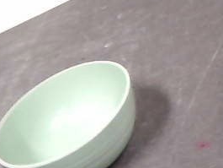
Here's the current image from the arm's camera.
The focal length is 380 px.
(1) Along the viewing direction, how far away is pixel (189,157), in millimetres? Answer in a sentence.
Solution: Looking through the camera, pixel (189,157) is about 295 millimetres away.
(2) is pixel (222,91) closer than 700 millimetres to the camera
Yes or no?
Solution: Yes.
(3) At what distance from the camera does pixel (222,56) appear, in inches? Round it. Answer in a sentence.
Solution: Pixel (222,56) lies at roughly 15 inches from the camera.
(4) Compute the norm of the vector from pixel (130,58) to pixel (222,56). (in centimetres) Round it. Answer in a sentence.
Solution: distance from pixel (130,58) to pixel (222,56) is roughly 12 centimetres
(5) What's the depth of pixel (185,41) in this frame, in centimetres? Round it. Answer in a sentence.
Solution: In camera coordinates, pixel (185,41) has a depth of 44 centimetres.
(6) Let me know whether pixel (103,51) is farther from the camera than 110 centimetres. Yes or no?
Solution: No.
